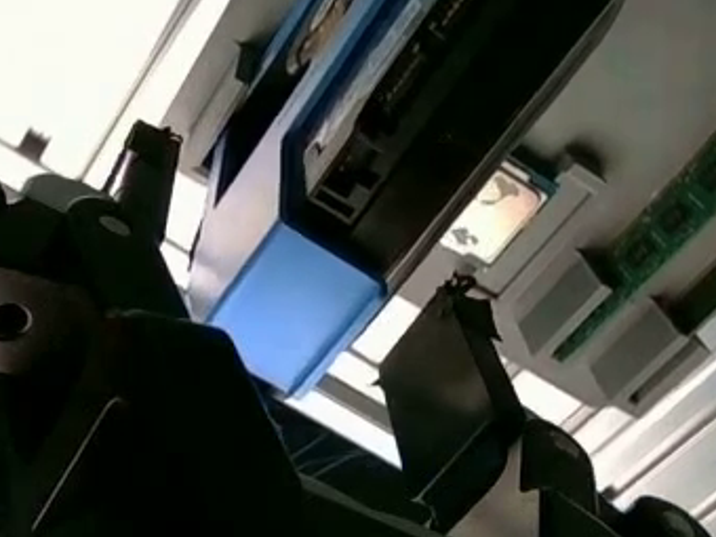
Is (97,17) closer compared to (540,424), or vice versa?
(540,424)

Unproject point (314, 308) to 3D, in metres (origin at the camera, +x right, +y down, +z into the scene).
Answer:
(-0.007, 0.006, 0.135)

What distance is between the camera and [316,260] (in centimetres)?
13.1

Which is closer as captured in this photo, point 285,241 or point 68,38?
point 285,241

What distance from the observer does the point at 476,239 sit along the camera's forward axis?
0.955ft

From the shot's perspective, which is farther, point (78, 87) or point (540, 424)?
point (78, 87)

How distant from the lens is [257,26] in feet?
0.87

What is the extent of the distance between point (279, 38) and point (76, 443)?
18.4 cm

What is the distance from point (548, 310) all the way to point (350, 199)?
0.622ft

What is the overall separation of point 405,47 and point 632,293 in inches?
7.30

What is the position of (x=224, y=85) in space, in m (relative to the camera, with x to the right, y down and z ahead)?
(-0.042, -0.058, 0.263)

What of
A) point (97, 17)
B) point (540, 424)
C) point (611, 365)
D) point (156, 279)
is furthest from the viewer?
point (611, 365)

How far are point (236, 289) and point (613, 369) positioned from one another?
0.22 meters

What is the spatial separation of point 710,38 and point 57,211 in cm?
23.5

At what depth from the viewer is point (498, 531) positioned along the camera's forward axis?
0.11 metres

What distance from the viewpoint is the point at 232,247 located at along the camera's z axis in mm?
149

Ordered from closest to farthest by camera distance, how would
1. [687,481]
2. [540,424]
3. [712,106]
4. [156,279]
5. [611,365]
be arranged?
1. [156,279]
2. [540,424]
3. [712,106]
4. [611,365]
5. [687,481]

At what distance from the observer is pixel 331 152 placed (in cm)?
13.2

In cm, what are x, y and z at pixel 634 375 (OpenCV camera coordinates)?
(9.7, 3.8, 31.0)

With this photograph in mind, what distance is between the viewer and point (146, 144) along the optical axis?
142 mm

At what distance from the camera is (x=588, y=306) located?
293mm

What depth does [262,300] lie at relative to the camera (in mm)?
134

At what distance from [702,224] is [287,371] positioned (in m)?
0.18
